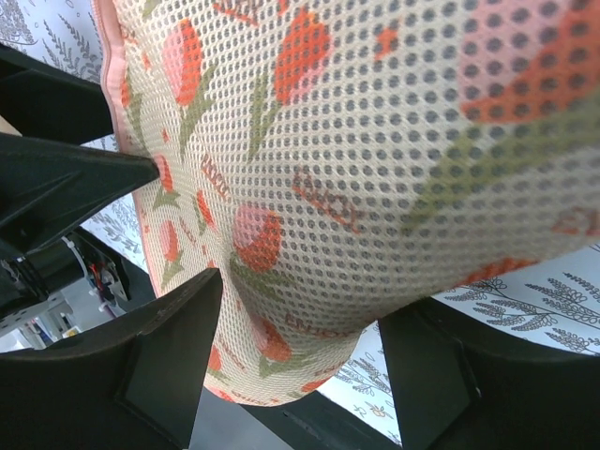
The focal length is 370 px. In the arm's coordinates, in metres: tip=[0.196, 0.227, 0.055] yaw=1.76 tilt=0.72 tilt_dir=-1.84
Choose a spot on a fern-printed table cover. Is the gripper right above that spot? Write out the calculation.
Fern-printed table cover: pixel (545, 304)
Going straight down, the gripper lands at: (296, 276)
Gap right in the picture ≈ 0.083 m
Gap up in the picture ≈ 0.000 m
Picture right, in the arm's axes = (cos(yaw), sin(yaw)) = (cos(1.76), sin(1.76)) = (-0.188, 0.982)
Picture up, in the arm's axes = (-sin(yaw), cos(yaw)) = (-0.982, -0.188)
Move = gap right · picture right + gap up · picture up = 0.083 · (-0.188, 0.982) + 0.000 · (-0.982, -0.188) = (-0.016, 0.082) m
Target = tip + move = (0.196, 0.227) + (-0.016, 0.082) = (0.180, 0.309) m
Distance to move = √((-0.016)² + 0.082²) = 0.084 m
Lined up (within 0.02 m)? 0.084 ≥ 0.02, so no
